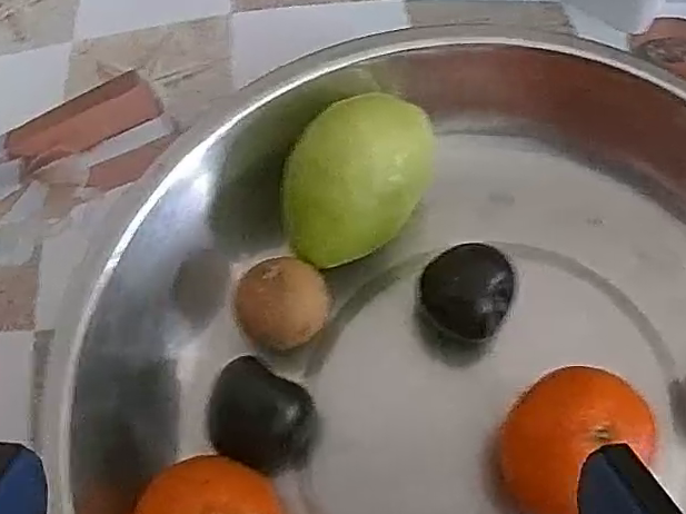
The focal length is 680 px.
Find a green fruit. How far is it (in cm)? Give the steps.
Location: (363, 161)
Opposite edges: (308, 262), (397, 98)
Size in pixels = √((397 - 308)² + (262 - 98)²) = 187 px
Real size ≈ 5.1 cm
Distance = focal length · real size / size in pixels = 680 · 5.1 / 187 = 18.5 cm
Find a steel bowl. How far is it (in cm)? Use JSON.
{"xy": [653, 226], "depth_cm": 19.7}
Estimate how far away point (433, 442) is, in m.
0.18
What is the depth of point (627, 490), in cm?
9.1
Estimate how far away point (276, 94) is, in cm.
19.4
